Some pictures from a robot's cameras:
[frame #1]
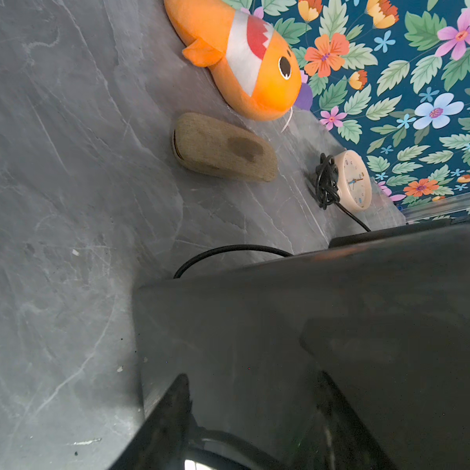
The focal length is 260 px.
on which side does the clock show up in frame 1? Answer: right
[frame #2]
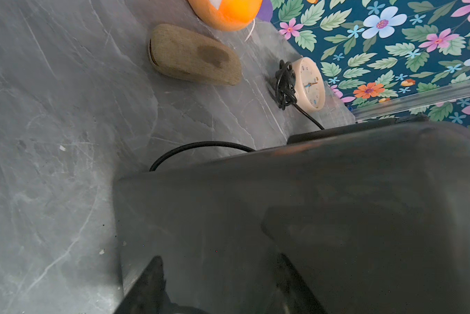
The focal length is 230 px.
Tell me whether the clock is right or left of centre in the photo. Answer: right
